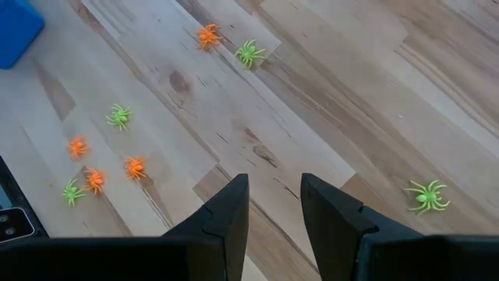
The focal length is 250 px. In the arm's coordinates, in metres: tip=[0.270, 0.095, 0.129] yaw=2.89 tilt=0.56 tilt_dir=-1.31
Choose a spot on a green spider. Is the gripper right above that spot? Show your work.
Green spider: at (425, 194)
Going straight down, the gripper lands at: (308, 176)
Error right in the image: about 0.099 m
Error up in the image: about -0.015 m
Image right, in the arm's axes = (cos(yaw), sin(yaw)) = (cos(2.89), sin(2.89)) = (-0.969, 0.249)
Image up, in the arm's axes = (-sin(yaw), cos(yaw)) = (-0.249, -0.969)
Move = error right * image right + error up * image up = 0.099 * (-0.969, 0.249) + (-0.015) * (-0.249, -0.969) = (-0.092, 0.039) m
Target = tip + move = (0.270, 0.095) + (-0.092, 0.039) = (0.178, 0.134) m
Distance to move = sqrt((-0.092)^2 + 0.039^2) = 0.100 m
Lined up (within 0.02 m)? 0.100 >= 0.02, so no
